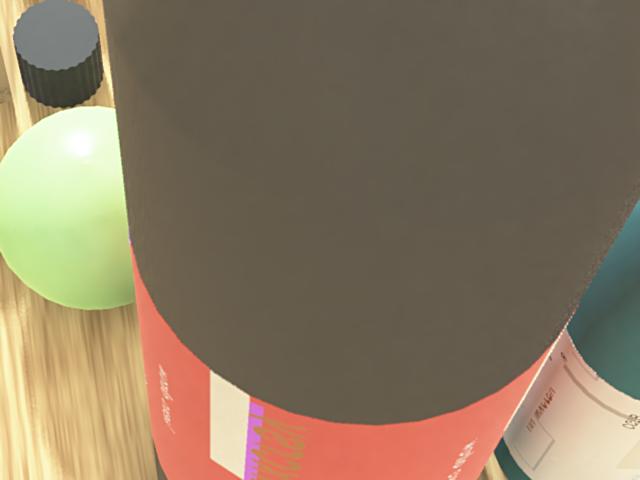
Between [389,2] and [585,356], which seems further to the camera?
[585,356]

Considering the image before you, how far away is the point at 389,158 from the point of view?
0.587 ft

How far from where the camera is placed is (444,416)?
0.258 m

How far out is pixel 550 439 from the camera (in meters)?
0.371

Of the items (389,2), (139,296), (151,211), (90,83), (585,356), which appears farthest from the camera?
(90,83)

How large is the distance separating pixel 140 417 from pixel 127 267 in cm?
4.9

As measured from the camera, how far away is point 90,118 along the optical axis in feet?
1.295

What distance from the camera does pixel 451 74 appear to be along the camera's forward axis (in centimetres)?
17.2

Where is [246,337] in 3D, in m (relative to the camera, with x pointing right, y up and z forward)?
(-0.012, -0.016, 0.233)

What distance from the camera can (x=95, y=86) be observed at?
455mm

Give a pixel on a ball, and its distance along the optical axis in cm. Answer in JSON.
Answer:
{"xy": [68, 211], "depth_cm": 38.2}

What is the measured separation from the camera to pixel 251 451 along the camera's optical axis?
0.931ft

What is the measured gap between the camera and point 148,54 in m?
0.189

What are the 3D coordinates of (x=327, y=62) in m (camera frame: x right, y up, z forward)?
(0.001, 0.021, 0.173)

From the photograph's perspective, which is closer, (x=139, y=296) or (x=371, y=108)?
(x=371, y=108)

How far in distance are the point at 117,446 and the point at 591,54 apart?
0.263m

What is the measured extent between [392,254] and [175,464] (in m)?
0.162

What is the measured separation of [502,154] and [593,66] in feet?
0.050
